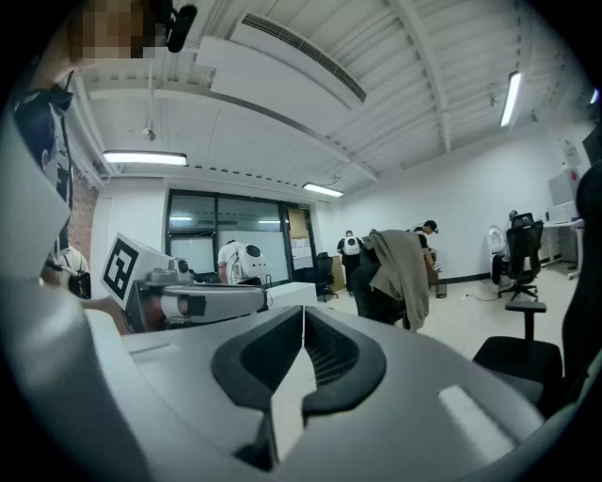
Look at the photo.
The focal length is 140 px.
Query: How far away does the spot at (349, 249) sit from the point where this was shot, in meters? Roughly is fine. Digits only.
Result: 2.9
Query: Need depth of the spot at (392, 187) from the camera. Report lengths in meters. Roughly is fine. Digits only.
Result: 3.0
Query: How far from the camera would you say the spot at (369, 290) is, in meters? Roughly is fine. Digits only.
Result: 0.7
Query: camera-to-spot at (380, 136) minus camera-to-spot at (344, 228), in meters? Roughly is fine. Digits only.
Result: -1.9
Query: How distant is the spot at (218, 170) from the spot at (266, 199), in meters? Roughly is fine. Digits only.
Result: 1.3
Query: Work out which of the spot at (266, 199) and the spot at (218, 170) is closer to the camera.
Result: spot at (218, 170)
